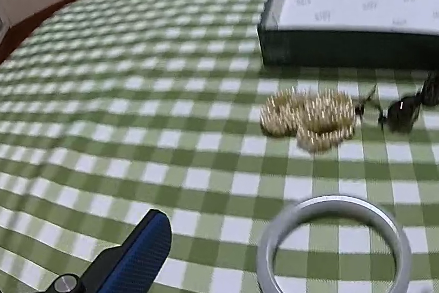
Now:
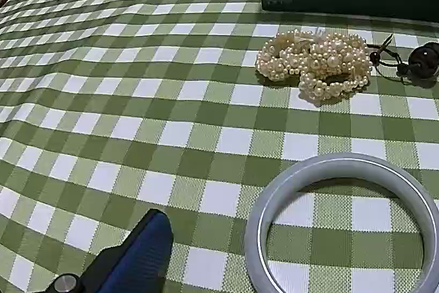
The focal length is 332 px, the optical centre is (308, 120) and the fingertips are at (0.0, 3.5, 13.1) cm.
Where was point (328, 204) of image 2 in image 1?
[320, 233]
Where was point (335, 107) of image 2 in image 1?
[325, 155]
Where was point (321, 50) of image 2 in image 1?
[314, 107]
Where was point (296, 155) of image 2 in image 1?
[295, 195]
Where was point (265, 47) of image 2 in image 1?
[267, 104]
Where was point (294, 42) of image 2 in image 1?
[291, 99]
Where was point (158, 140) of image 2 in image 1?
[182, 183]
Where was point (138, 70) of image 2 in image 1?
[160, 122]
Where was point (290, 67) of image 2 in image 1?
[288, 122]
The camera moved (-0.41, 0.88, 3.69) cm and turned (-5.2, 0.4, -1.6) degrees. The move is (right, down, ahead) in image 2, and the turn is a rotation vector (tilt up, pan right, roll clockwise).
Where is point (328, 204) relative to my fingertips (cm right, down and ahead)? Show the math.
Match in image 1: (320, 233)
Lens distortion: too large to triangulate
Depth by eye ≈ 12.2 cm
Right of the camera = (x − centre x) × depth / focal length = (328 − 308) × 12.2 / 332 = 0.7 cm
Down from the camera = (y − centre y) × depth / focal length = (204 − 120) × 12.2 / 332 = 3.1 cm
From the fingertips = (right, down, depth) − fingertips = (0.7, 3.1, 12.2) − (0.0, 3.5, 13.1) = (0.7, -0.4, -0.9) cm
Between the fingers? yes
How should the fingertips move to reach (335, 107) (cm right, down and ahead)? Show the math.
Match in image 1: (325, 155)
Lens distortion: small
Corrected for the turn = (325, 155) rotated by (5.2, -0.4, 1.6) degrees = (322, 125)
Disparity in y = 125 − 107 = 18 px
Pixels from centre = 125 − 120 = 5 px
Depth = (focal length × move down − pixels from centre × move ahead) / disparity = (332 × 0.88 − 5 × 3.69) / 18 = (292.16 − 18.45) / 18 = 273.71 / 18 = 15.2 cm
Right of the camera = (x − centre x) × depth / focal length = (335 − 308) × 15.2 / 332 = 1.2 cm
Down from the camera = (y − centre y) × depth / focal length = (107 − 120) × 15.2 / 332 = -0.6 cm
From the fingertips = (right, down, depth) − fingertips = (1.2, -0.6, 15.2) − (0.0, 3.5, 13.1) = (1.2, -4.1, 2.1) cm
Between the fingers? no
